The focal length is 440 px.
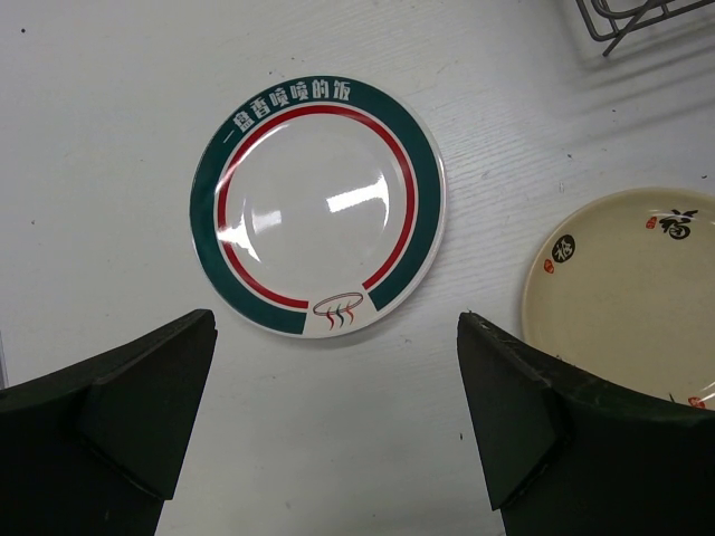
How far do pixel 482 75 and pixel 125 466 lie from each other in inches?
12.14

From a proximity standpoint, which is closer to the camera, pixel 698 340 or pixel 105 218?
pixel 698 340

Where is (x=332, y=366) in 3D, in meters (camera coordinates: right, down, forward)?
(-0.012, 0.066, 0.305)

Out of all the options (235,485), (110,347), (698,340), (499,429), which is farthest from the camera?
(110,347)

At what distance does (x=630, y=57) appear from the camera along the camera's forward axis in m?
0.284

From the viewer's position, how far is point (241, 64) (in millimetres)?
341

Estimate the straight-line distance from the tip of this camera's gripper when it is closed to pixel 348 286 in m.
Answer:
0.146

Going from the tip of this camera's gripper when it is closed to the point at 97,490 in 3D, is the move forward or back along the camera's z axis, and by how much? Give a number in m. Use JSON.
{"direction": "back", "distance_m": 0.066}

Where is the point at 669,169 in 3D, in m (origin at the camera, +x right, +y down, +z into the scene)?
(0.202, -0.065, 0.273)

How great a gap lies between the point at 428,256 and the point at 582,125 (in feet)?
0.444

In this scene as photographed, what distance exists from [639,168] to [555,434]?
0.873 ft

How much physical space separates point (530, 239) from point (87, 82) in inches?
14.95

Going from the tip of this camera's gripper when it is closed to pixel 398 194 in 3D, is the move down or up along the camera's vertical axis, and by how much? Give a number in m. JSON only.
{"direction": "up", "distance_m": 0.069}

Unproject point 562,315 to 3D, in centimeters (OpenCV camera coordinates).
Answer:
(13.6, 2.7, 27.7)

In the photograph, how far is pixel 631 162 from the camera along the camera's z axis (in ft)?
0.912

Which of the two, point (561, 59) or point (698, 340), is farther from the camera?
point (561, 59)

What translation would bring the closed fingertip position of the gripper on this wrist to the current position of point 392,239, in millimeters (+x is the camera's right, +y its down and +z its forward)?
(34, -39, 143)

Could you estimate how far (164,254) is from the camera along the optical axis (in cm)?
34.0

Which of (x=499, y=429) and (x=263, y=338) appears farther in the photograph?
(x=263, y=338)

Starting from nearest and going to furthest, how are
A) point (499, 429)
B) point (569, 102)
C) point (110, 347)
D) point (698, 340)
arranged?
point (499, 429) → point (698, 340) → point (569, 102) → point (110, 347)

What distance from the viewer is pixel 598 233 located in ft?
0.896

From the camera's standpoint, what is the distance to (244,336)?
1.049ft

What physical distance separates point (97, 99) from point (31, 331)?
0.201 metres

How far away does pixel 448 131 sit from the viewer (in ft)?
0.995

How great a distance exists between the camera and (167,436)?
11.3cm

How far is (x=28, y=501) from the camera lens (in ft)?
0.223

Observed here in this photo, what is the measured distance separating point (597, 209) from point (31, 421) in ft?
0.951
